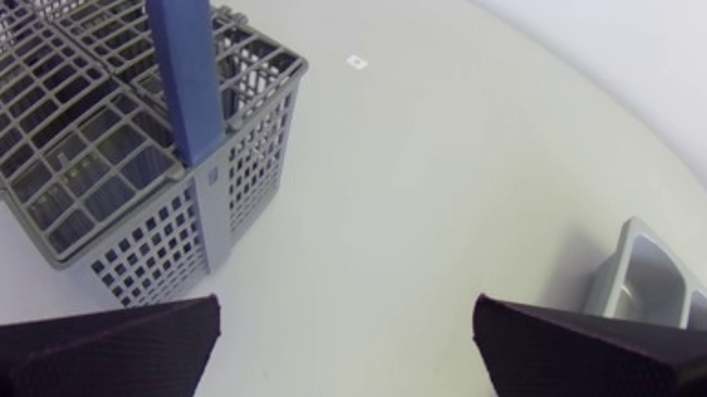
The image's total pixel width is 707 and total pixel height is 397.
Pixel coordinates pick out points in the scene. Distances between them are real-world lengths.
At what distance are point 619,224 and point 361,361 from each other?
30.4 centimetres

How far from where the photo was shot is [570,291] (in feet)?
1.002

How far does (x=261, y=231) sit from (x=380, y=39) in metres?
0.261

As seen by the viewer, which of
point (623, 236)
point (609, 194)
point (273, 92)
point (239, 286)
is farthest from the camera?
point (609, 194)

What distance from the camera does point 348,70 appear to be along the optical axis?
38.2 centimetres

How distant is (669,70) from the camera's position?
1.437ft

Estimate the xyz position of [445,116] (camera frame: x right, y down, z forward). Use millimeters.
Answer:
(87, -77, 380)

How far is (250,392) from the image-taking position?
0.710ft

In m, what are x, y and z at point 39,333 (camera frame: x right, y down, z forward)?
(-0.046, 0.020, 0.045)

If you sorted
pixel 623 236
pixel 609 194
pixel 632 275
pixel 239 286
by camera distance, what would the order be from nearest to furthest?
pixel 239 286 < pixel 623 236 < pixel 632 275 < pixel 609 194

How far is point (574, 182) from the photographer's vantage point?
37.8 cm

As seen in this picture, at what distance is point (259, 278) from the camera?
256 mm

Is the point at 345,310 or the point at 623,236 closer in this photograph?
the point at 345,310

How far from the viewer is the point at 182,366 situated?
7.6 centimetres

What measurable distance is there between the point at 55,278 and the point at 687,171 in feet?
2.418

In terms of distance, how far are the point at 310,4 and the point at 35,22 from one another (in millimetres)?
314

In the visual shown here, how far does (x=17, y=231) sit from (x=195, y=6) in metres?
0.241

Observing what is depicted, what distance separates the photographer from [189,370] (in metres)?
0.079

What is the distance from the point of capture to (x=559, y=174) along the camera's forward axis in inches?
14.83

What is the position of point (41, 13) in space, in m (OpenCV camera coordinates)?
(-0.190, -0.113, 0.182)

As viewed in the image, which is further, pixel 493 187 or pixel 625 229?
pixel 493 187

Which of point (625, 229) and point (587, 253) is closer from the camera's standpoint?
point (625, 229)

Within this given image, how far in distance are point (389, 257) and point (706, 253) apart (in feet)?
1.429
